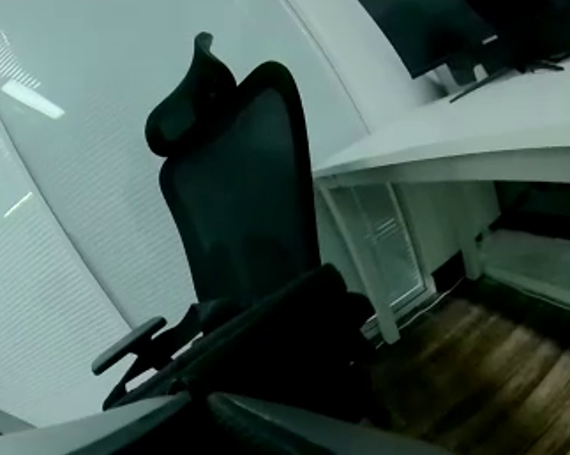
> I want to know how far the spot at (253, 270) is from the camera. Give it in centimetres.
58.9 centimetres.
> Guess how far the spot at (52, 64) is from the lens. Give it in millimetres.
683 millimetres.
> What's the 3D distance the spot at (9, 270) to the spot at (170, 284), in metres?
0.682 metres.
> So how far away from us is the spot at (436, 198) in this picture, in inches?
47.9 inches.
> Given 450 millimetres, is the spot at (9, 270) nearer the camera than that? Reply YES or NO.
NO.
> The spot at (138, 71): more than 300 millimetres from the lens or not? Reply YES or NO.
YES.
